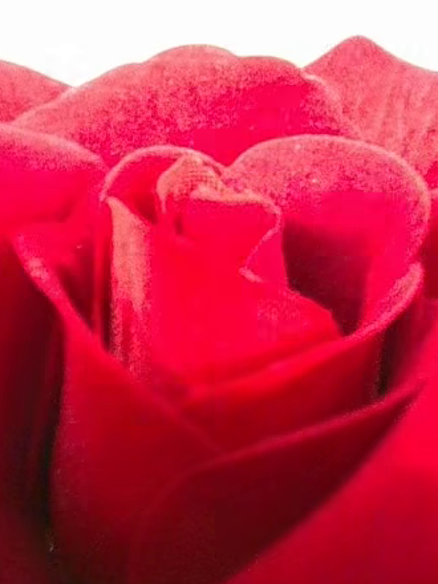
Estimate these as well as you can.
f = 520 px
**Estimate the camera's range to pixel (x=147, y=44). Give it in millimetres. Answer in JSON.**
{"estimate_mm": 243}

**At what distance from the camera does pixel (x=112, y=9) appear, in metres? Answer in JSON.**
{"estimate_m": 0.241}

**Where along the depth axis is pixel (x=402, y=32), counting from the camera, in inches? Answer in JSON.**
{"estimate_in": 8.9}

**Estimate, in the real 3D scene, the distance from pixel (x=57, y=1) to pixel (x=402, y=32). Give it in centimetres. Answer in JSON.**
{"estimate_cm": 15.1}

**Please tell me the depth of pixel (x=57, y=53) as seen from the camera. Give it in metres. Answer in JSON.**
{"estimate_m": 0.251}

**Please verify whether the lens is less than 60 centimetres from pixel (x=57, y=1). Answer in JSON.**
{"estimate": true}

